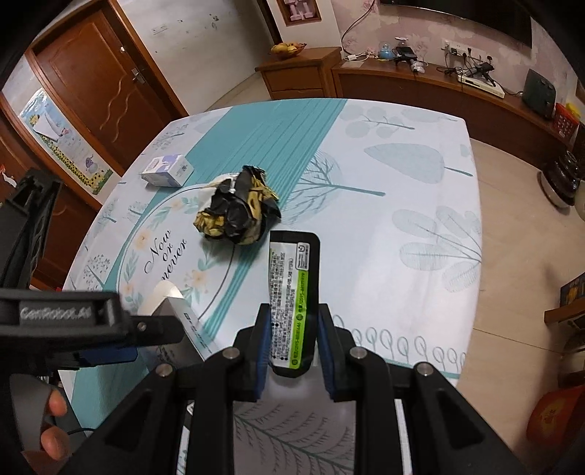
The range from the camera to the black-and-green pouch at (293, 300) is 10.7 centimeters.
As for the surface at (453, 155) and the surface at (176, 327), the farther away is the surface at (453, 155).
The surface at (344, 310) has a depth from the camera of 14.7 centimeters.
